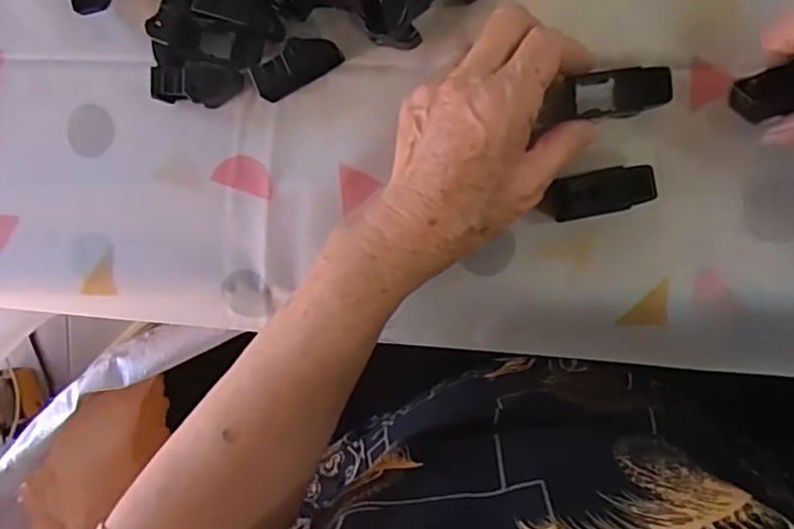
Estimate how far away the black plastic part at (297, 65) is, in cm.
34.5
